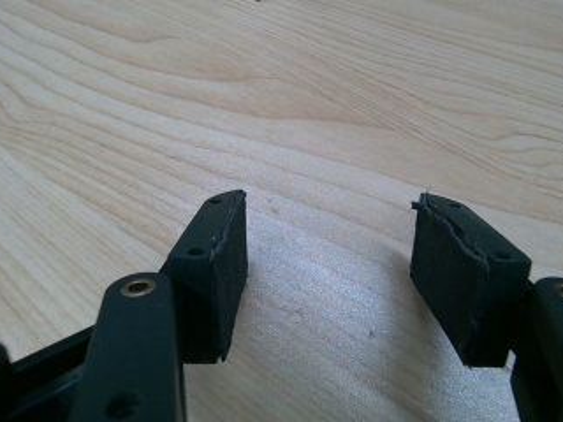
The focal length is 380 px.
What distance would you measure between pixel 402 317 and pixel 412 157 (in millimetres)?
58

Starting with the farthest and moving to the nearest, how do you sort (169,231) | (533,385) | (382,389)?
(169,231) → (382,389) → (533,385)

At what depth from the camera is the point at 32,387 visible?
6.2cm

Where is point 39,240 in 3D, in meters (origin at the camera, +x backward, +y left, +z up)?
(-0.117, 0.072, -0.009)

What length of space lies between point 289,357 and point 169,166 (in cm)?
7.5

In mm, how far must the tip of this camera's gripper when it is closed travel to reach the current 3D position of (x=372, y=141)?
46

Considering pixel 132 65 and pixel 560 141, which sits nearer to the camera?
pixel 560 141

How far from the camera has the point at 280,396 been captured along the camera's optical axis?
3.56 inches

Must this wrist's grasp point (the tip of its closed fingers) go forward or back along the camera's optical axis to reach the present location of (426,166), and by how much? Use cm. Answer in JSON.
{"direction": "forward", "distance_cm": 1.8}

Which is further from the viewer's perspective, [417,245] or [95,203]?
[95,203]

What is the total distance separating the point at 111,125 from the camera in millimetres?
144

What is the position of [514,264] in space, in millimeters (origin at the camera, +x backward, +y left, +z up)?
(-65, -41, -9)

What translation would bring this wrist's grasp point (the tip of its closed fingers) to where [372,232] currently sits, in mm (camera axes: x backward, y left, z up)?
(-3, -13, 2)

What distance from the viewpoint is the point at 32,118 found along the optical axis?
147 mm

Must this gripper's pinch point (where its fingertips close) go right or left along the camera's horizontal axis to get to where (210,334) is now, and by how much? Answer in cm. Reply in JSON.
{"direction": "left", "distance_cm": 2.8}

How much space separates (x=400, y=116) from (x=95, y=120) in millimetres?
115

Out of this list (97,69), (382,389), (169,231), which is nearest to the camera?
(382,389)

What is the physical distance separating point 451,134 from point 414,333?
7.8 centimetres

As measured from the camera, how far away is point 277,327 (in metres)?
0.10

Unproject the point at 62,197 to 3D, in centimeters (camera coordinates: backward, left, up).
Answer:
(-12.5, 7.0, 0.4)

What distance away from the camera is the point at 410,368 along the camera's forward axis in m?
0.09

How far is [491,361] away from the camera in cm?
7.2

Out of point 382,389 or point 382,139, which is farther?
point 382,139

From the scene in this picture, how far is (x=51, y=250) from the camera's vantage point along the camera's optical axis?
0.12m

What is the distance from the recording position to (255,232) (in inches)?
4.58
